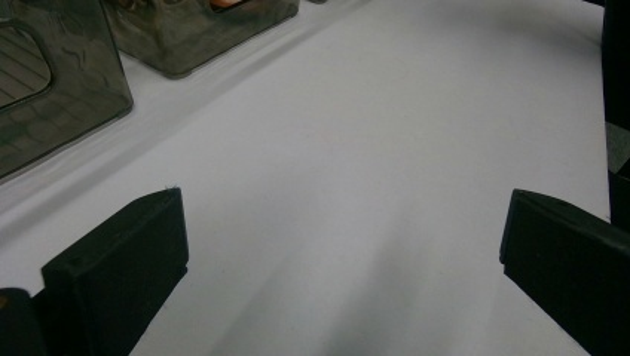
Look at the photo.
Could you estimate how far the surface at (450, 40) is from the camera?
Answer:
Depth: 30.4 cm.
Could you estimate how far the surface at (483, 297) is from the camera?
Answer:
Depth: 14.7 cm.
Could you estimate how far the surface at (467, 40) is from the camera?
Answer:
Depth: 30.8 cm.
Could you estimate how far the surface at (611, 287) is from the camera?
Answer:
Depth: 6.1 cm.
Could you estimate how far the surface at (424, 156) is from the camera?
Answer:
Depth: 19.9 cm.
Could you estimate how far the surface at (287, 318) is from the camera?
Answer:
Depth: 13.0 cm.
